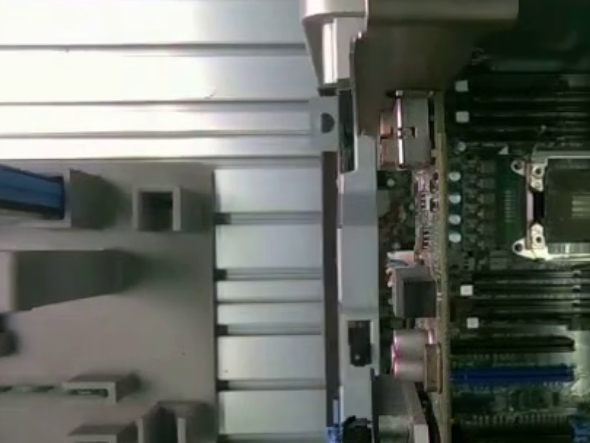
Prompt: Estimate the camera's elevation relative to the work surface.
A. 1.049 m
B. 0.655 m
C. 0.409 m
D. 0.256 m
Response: C

